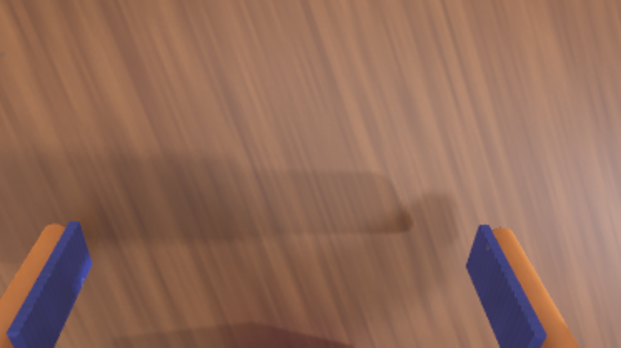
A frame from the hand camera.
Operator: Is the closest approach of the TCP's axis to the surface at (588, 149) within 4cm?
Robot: nope
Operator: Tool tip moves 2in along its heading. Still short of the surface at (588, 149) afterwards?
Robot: nope
